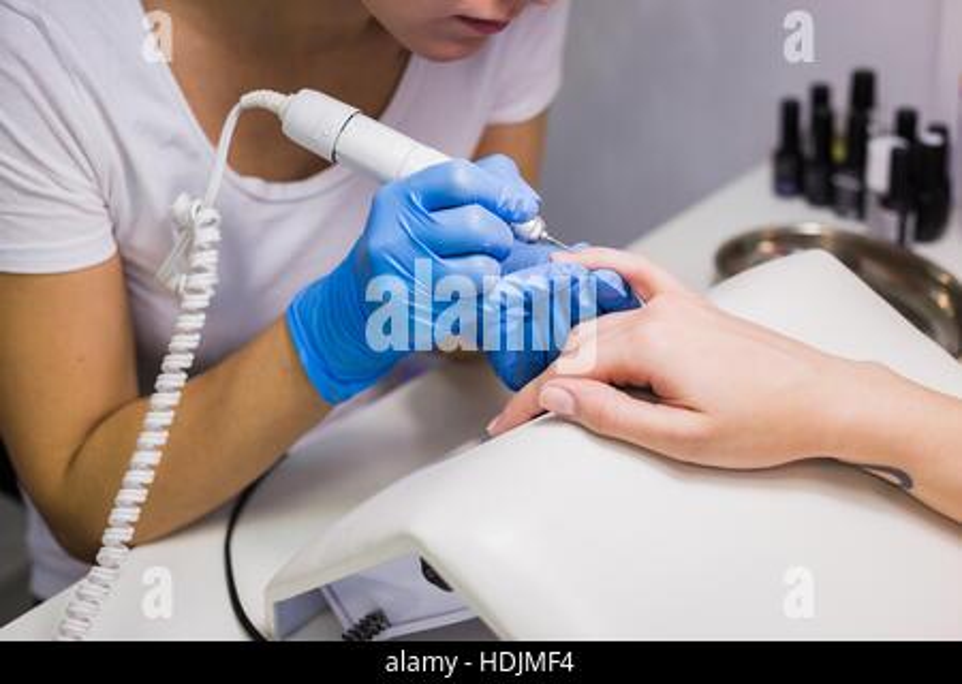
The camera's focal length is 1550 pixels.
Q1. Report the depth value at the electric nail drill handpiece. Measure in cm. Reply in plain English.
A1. It's roughly 81.1 centimetres from the lens.

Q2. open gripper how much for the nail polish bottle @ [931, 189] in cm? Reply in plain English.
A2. Around 2.5 centimetres across.

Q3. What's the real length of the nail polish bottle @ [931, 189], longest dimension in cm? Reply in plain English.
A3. I'd put the nail polish bottle @ [931, 189] at 7.7 centimetres.

